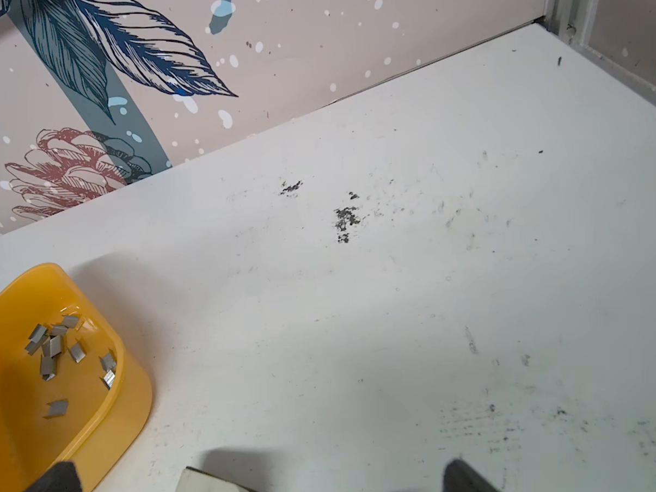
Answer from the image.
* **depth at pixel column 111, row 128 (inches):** 20
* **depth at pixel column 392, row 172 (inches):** 16
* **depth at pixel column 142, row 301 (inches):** 15
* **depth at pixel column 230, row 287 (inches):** 14
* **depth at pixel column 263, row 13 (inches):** 19
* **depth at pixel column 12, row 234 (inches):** 22
